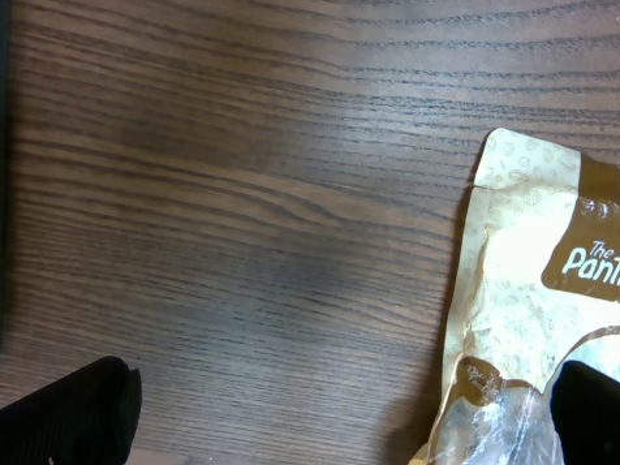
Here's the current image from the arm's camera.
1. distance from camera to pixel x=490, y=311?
19 cm
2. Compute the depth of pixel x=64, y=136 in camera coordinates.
19 cm
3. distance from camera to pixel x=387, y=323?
21 cm
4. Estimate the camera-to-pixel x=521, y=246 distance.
18 cm
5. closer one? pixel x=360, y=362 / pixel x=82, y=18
pixel x=82, y=18
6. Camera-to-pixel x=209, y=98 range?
18 cm
